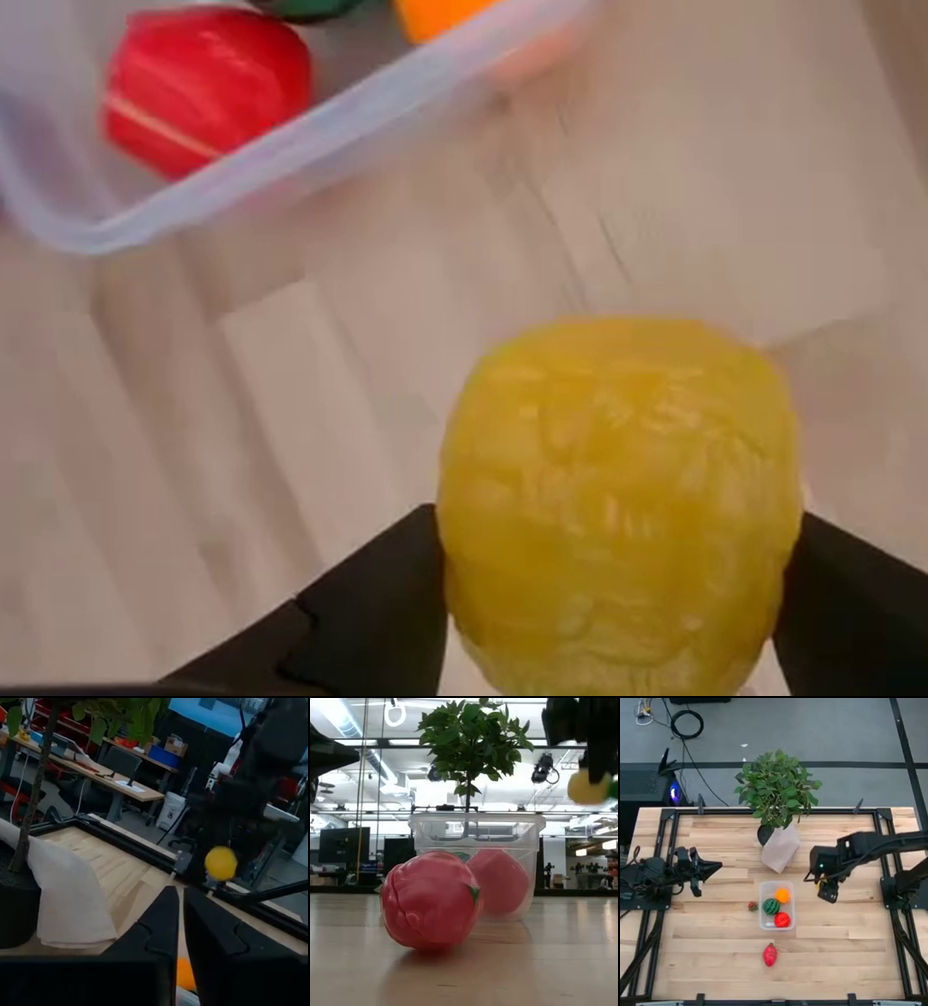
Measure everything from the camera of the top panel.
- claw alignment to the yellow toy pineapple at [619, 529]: 0.1 in to the left, then 0.6 in up.
